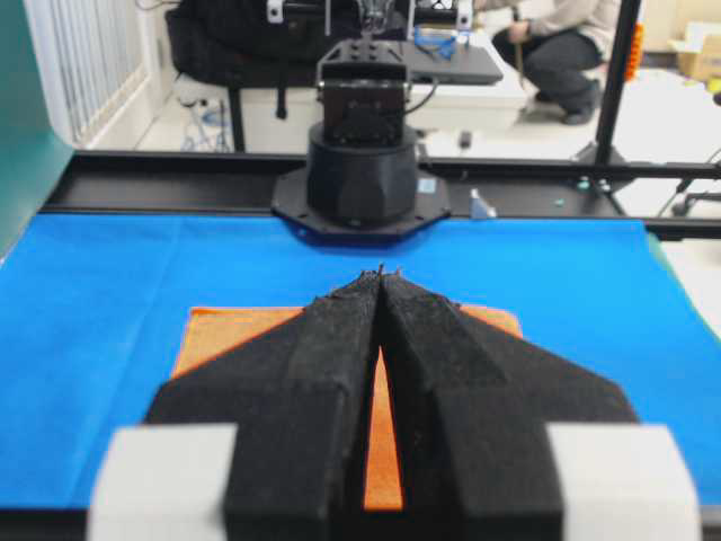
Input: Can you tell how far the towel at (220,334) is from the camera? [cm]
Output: Around 64.0 centimeters.
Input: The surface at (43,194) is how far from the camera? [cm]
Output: Around 87.2 centimeters.
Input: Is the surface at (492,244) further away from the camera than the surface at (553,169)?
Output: No.
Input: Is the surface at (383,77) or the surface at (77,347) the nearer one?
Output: The surface at (77,347).
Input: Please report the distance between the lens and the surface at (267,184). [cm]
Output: Around 93.0 centimeters.
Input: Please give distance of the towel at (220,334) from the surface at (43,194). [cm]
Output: Around 37.7 centimeters.
